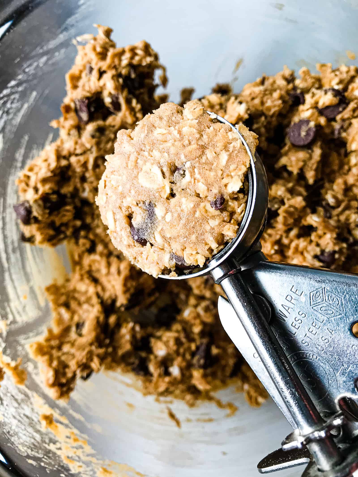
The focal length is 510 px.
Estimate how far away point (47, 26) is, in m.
0.203
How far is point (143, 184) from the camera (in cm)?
14.4
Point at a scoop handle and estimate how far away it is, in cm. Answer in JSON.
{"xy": [276, 361], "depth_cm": 13.8}
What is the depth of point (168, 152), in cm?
14.3
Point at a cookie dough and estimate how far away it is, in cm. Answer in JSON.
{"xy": [175, 188], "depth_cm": 14.3}
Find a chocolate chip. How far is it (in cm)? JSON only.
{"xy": [144, 225], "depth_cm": 14.6}
